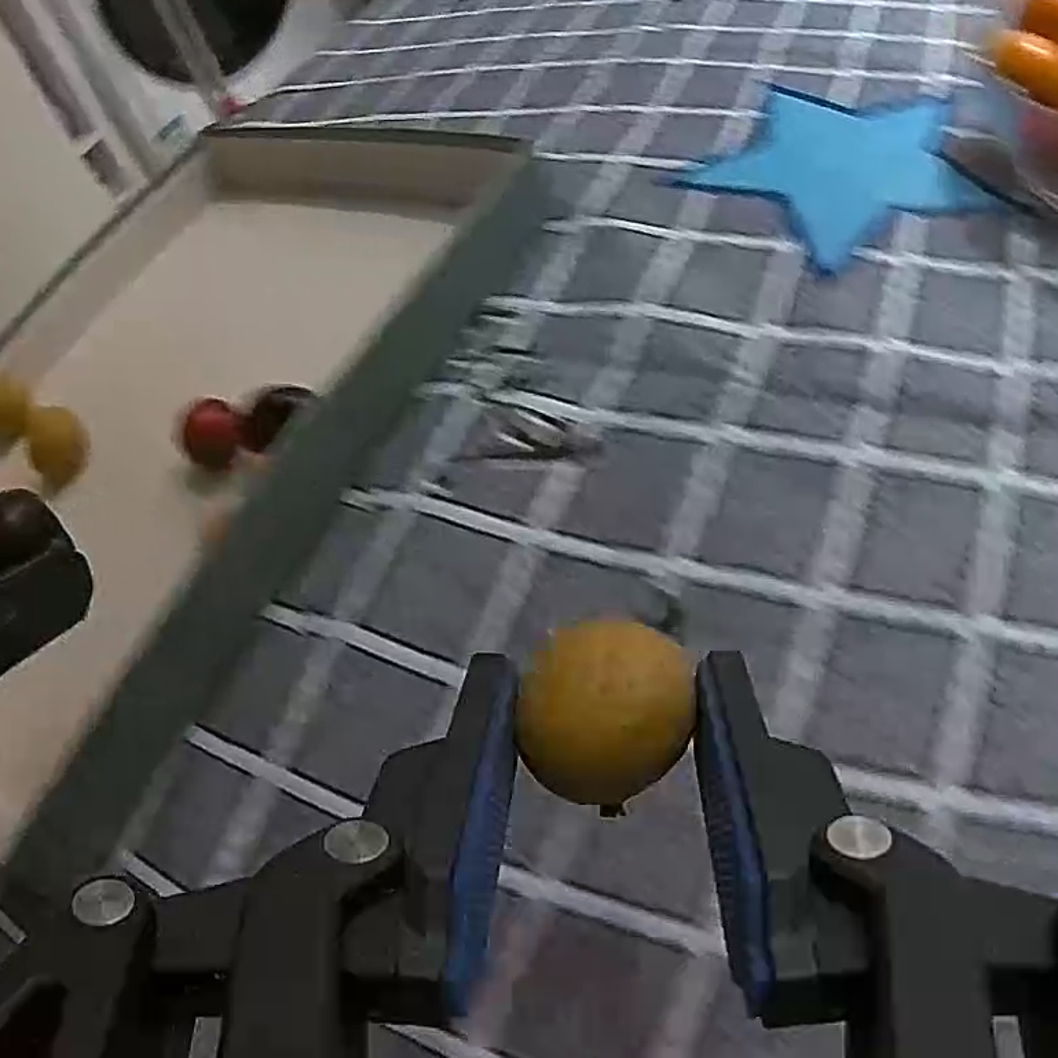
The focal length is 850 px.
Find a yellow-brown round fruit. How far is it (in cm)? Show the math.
Position in the image: (606, 709)
Edges: (562, 797), (647, 626)
Apparent size = sqrt((647 - 562)^2 + (797 - 626)^2) = 191 px
Physical size: about 2.6 cm
Distance = focal length * physical size / apparent size = 850 * 2.6 / 191 = 11.6 cm
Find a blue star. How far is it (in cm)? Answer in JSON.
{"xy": [837, 165], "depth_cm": 29.7}
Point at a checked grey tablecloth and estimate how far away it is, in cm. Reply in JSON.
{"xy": [899, 465], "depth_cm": 21.6}
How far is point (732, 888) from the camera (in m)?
0.078
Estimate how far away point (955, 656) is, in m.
0.182
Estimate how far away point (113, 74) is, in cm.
115.3
